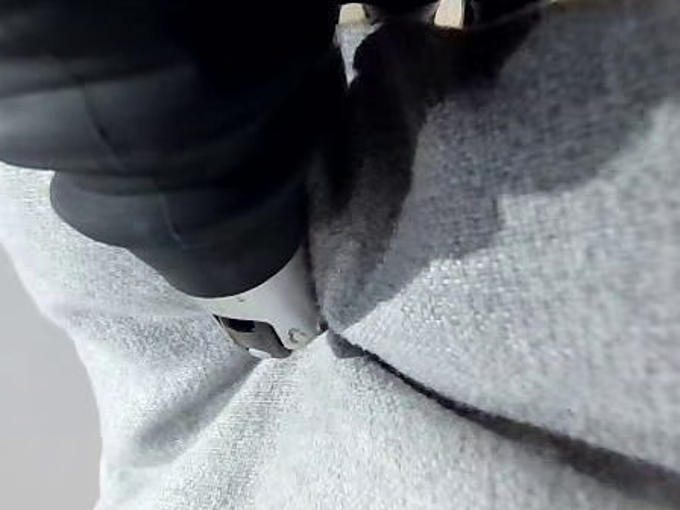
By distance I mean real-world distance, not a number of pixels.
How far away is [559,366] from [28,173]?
0.099 meters

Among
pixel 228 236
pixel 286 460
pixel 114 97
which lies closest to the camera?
pixel 114 97

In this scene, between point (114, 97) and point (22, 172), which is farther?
point (22, 172)

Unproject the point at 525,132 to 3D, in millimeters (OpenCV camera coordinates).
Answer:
(28, -18, 70)

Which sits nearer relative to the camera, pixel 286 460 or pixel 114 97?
pixel 114 97

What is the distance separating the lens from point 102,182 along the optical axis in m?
0.062

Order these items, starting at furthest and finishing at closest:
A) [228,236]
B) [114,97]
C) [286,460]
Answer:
1. [286,460]
2. [228,236]
3. [114,97]

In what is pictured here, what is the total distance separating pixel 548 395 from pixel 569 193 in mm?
31

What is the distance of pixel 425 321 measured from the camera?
7.4cm

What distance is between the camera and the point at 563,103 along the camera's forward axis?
6.7 cm

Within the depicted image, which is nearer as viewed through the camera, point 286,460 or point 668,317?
point 668,317

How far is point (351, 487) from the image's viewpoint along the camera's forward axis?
8.1 cm

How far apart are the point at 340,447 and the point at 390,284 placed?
3.3 cm

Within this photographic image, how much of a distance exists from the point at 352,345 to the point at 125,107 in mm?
60

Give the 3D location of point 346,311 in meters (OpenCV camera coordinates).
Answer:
(0.001, 0.010, 0.083)

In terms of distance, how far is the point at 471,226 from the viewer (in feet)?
0.239

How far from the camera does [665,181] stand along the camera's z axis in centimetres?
6.3

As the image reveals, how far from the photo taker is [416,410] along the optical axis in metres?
0.077

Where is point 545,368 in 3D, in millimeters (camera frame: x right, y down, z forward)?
(31, 17, 71)

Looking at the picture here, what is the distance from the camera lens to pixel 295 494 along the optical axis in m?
0.091

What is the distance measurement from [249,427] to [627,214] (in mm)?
85

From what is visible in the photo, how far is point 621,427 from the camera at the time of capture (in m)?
0.069
